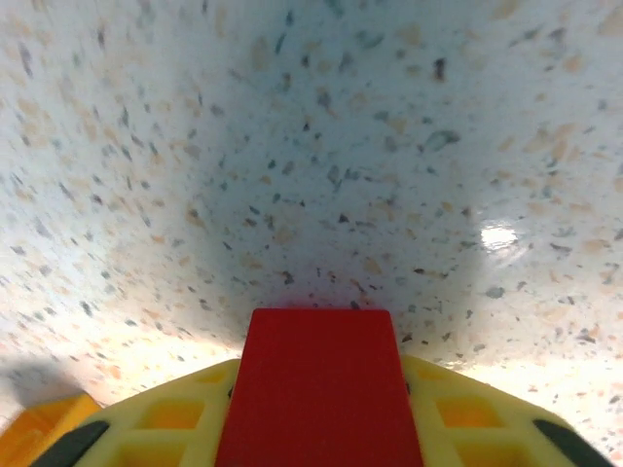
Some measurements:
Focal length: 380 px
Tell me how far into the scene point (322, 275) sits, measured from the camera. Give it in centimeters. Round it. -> approx. 9 cm
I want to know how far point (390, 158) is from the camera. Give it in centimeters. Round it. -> approx. 7 cm
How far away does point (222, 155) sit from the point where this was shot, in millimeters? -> approx. 76 mm
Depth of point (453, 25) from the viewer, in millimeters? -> approx. 60 mm
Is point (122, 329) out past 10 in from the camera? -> nope
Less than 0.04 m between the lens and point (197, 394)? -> nope
